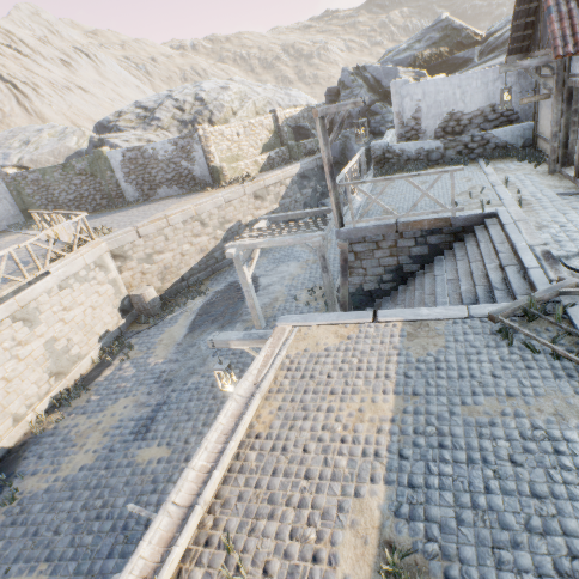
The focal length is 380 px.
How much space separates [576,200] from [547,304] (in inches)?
197

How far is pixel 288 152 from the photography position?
83.3 feet

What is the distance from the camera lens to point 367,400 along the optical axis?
4.41 metres

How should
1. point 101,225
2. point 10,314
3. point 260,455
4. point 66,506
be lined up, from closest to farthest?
point 260,455 → point 66,506 → point 10,314 → point 101,225

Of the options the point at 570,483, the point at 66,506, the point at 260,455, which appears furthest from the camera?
the point at 66,506

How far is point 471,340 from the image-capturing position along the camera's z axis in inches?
192

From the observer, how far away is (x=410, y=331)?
5399mm

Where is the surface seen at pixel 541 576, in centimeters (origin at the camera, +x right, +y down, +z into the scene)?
(175, 199, 246)

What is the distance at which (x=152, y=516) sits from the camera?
764 cm

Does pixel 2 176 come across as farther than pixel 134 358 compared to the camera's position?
Yes

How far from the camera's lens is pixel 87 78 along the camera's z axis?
7313 centimetres

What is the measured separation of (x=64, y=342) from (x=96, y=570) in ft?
26.1

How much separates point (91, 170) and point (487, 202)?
22.2 meters

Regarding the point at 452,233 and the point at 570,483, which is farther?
the point at 452,233

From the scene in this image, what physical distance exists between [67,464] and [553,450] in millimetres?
10399

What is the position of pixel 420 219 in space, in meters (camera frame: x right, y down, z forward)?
(3.35, -1.77, 9.50)

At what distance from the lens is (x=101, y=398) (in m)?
11.9

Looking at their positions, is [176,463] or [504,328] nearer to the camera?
[504,328]

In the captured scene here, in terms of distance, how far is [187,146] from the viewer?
22116 millimetres

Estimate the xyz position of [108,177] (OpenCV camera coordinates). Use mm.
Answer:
(-10380, -6452, 23442)

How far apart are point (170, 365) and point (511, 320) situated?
1039cm

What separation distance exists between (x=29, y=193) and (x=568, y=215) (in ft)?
91.1

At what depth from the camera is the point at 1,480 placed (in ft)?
32.0
